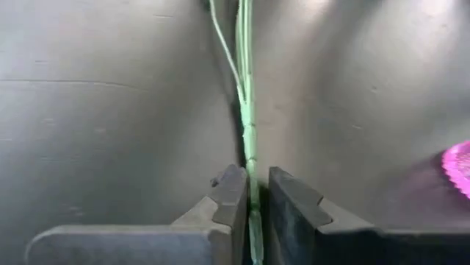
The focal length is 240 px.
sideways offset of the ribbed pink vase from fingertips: Right 11 centimetres
